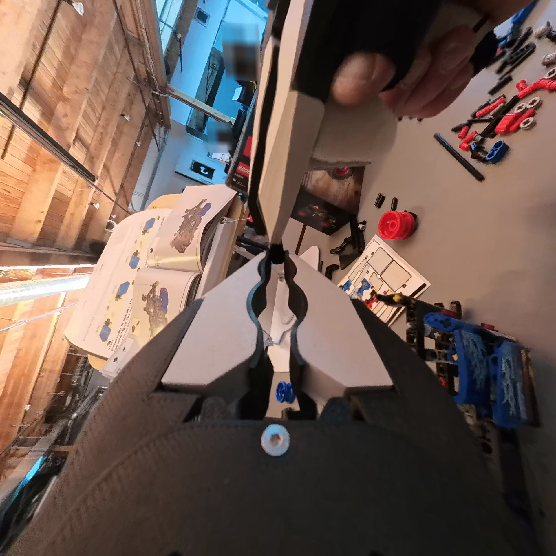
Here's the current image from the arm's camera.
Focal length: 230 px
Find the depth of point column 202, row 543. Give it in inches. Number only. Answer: 1.5
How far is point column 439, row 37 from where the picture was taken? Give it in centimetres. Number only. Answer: 10.5
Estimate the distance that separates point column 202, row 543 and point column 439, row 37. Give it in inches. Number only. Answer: 7.3
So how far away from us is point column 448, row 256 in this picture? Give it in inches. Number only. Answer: 8.1
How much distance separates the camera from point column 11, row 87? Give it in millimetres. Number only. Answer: 2464
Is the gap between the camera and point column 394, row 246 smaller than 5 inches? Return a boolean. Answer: false
